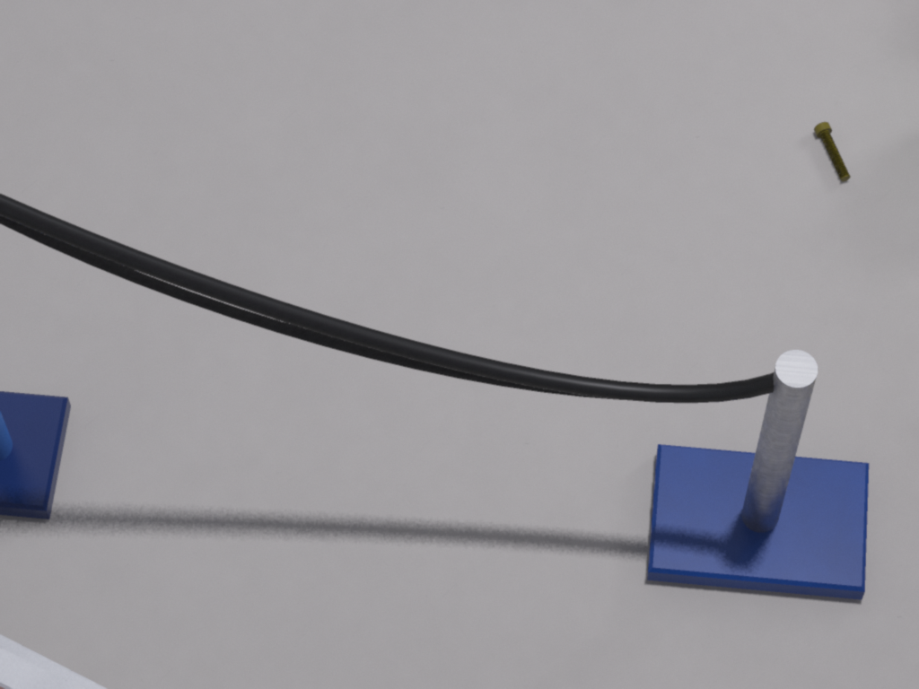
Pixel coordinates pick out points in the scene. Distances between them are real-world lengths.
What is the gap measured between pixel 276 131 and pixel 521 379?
311 millimetres

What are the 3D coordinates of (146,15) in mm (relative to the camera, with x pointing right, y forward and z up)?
(-181, 1485, 190)

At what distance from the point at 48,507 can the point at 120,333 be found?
4.36 inches

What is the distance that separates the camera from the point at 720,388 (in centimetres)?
119.8

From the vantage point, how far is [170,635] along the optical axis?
51.69 inches

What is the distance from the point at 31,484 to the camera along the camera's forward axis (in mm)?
1335

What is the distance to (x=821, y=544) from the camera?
51.85 inches

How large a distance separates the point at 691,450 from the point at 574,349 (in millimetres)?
91

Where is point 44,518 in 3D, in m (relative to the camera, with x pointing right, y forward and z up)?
(-0.216, 1.341, -0.091)

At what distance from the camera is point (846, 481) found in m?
1.333

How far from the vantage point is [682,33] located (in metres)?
1.477

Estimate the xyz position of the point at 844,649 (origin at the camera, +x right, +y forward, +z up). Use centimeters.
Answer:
(19.6, 130.7, -15.5)

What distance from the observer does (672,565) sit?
131.2 cm

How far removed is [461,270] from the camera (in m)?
1.408

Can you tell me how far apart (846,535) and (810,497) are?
27 mm

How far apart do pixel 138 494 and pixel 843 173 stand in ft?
1.397

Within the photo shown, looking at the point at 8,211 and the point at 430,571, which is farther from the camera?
the point at 430,571

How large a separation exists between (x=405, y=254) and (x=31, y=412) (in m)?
0.221

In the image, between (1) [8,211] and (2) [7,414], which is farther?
(2) [7,414]

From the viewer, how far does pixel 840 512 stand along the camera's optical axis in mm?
1325
